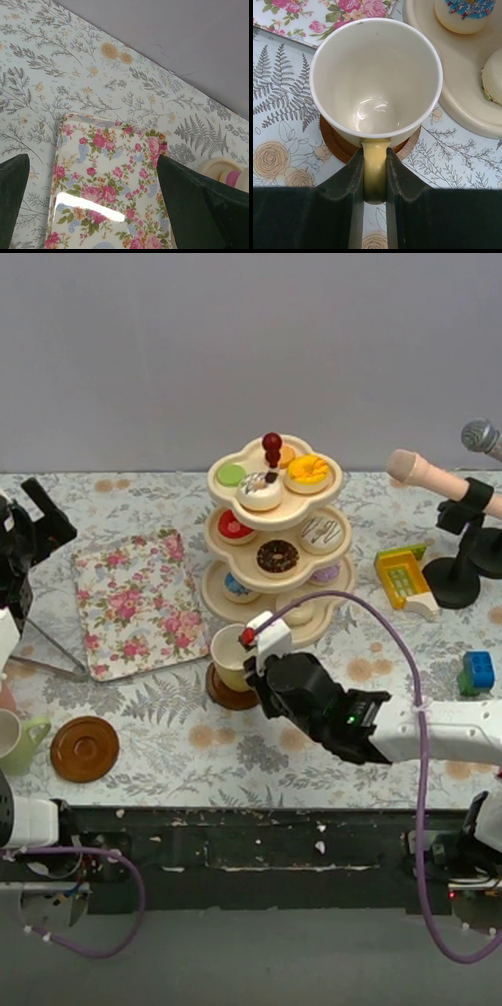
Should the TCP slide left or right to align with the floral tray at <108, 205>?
right
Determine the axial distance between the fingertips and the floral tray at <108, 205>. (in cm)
around 6.0 cm
